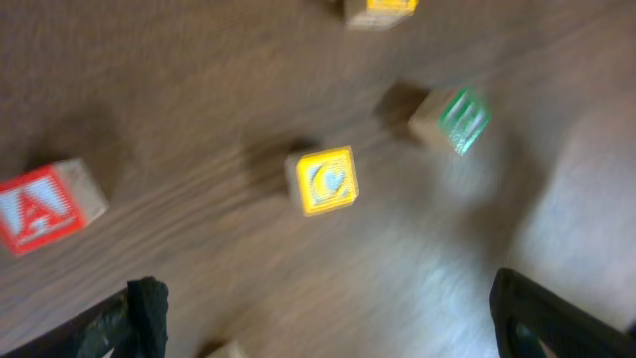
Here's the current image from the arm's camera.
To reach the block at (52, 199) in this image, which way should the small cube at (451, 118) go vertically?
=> down
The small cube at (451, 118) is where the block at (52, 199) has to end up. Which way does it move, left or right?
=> right
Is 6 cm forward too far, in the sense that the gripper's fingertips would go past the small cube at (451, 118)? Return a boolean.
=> False
